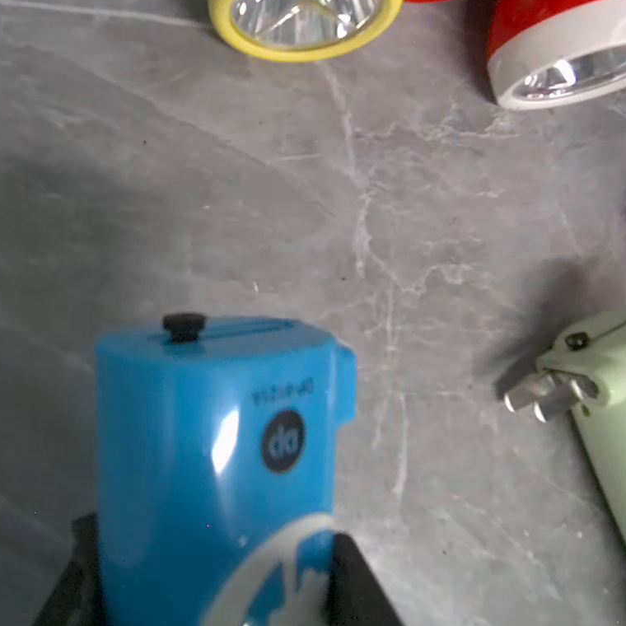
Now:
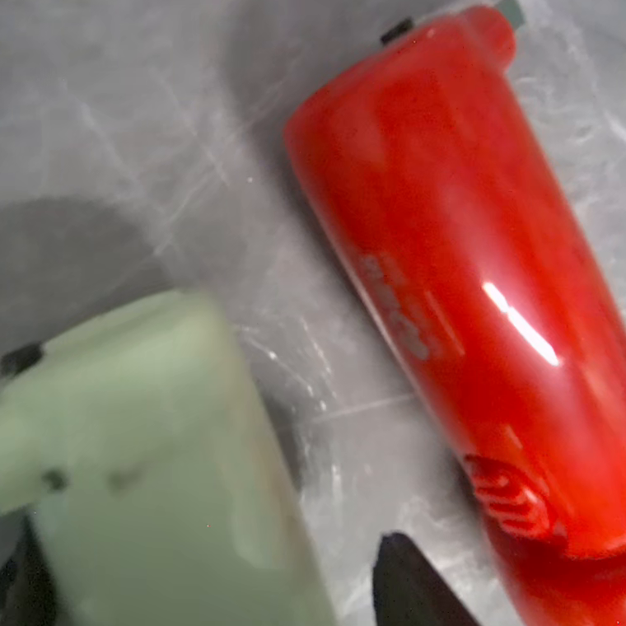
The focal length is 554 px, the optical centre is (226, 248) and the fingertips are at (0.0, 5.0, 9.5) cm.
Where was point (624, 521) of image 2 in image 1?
out of view
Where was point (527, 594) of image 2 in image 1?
out of view
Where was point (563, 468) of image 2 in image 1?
out of view
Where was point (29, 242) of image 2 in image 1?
[542, 280]
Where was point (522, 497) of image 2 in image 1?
out of view
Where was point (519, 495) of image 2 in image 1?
out of view
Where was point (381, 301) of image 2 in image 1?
out of view
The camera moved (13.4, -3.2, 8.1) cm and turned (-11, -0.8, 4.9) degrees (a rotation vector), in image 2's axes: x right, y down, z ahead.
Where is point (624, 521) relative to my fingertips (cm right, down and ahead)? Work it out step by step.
In image 1: out of view, so can't triangulate
Estimated depth ≈ 9.0 cm
Right of the camera ≈ 6.5 cm
Down from the camera ≈ 4.2 cm
Offset = (right, down, depth) - fingertips = (6.5, 4.2, 9.0) - (0.0, 5.0, 9.5) = (6.5, -0.8, -0.5) cm
Between the fingers? no
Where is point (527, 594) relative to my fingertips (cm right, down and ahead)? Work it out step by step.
In image 1: out of view, so can't triangulate
Estimated depth ≈ 10.0 cm
Right of the camera ≈ 5.5 cm
Down from the camera ≈ 5.9 cm
Offset = (right, down, depth) - fingertips = (5.5, 5.9, 10.0) - (0.0, 5.0, 9.5) = (5.5, 0.9, 0.5) cm
Between the fingers? no
